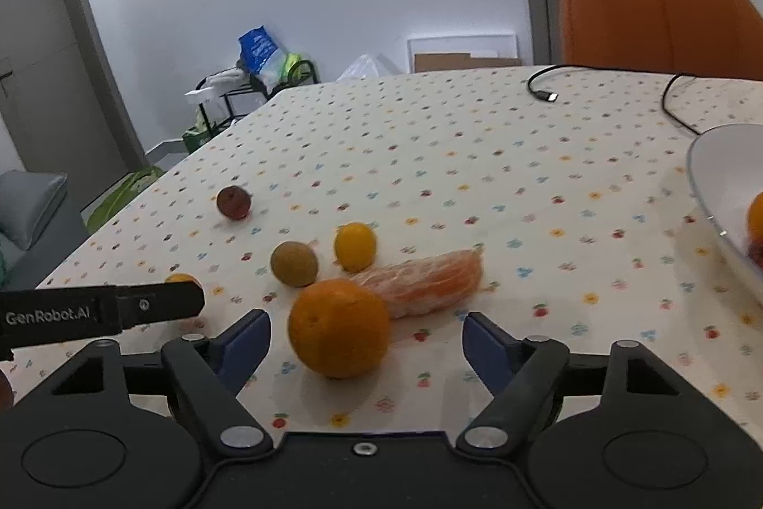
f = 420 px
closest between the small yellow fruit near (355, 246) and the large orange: The large orange
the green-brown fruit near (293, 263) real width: 1.1 inches
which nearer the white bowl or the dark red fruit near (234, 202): The white bowl
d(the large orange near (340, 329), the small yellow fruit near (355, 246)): 3.0 inches
